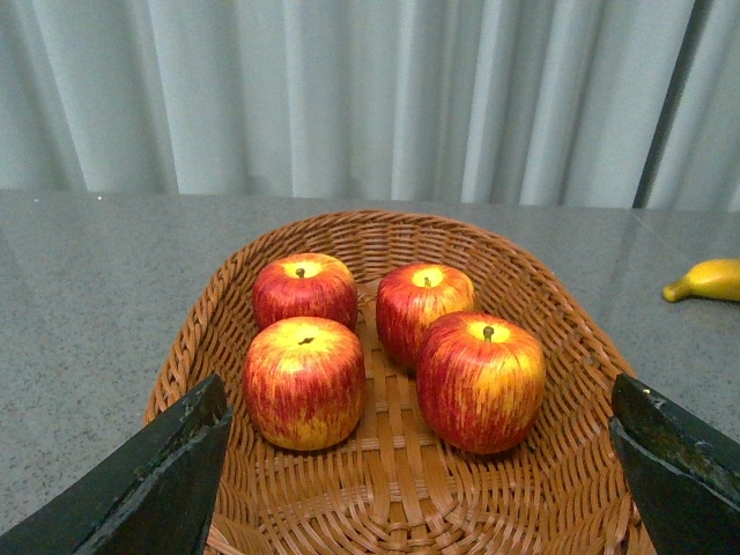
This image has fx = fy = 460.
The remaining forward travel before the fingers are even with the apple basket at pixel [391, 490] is 0.07 m.
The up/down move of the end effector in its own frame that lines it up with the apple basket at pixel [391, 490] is 0.14 m down.
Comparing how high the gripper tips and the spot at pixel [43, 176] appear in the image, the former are lower.
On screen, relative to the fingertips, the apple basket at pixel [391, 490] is lower.
